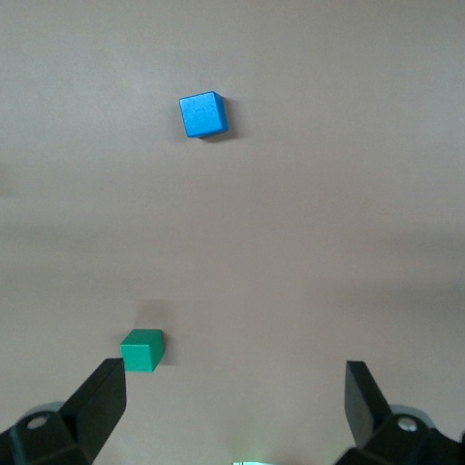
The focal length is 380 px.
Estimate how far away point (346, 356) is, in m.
0.602
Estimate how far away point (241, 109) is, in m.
0.524
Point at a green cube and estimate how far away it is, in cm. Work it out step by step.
Position in the image: (141, 350)
Endpoints: (120, 351), (164, 351)
Size in the image = 164 - 120 = 44 px
Actual size ≈ 6.8 cm
Distance = focal length * actual size / size in the image = 380 * 6.8 / 44 = 58.7 cm
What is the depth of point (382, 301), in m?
0.575
